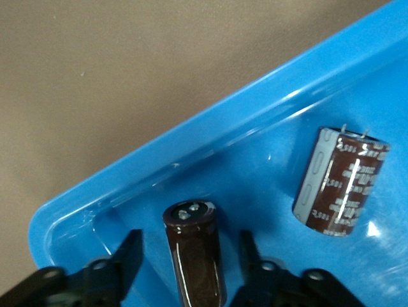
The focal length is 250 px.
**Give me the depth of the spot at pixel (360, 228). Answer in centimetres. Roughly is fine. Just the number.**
14

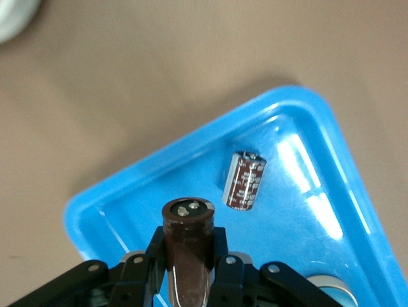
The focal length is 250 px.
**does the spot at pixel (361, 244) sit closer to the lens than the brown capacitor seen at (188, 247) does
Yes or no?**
No

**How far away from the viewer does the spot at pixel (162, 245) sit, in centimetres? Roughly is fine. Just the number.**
14

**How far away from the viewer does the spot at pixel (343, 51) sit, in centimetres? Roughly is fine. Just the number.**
20

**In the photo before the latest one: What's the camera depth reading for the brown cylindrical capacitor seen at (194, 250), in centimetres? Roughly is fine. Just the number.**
13

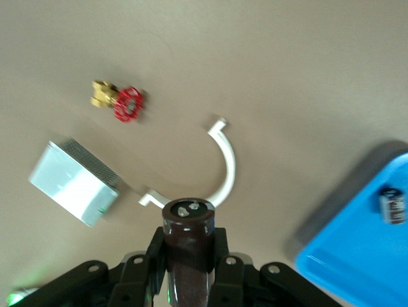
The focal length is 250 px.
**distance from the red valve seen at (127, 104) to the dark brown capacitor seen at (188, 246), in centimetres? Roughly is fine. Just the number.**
26

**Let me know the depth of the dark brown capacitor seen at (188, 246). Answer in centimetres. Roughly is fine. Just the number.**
13

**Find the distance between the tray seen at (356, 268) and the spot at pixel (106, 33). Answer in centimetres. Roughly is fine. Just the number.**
55

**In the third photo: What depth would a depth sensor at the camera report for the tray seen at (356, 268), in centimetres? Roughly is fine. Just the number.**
43

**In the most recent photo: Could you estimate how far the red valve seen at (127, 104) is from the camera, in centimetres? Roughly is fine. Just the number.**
34

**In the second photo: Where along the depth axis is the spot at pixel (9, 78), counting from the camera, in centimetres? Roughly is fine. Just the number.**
24

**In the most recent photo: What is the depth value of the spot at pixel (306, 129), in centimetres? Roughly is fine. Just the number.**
36

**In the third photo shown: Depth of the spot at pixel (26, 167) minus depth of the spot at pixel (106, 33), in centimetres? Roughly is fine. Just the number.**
11

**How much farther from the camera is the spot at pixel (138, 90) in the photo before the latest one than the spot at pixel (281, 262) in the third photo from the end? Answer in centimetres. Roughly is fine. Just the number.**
8

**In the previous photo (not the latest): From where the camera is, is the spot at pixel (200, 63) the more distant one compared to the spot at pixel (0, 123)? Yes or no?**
No

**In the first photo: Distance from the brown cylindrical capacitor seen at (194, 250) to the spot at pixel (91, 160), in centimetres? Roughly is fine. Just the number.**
9

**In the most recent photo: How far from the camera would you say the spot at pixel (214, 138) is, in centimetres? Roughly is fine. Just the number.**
36

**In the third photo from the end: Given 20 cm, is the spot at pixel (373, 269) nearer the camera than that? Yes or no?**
Yes

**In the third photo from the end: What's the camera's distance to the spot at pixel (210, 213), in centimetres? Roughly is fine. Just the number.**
13

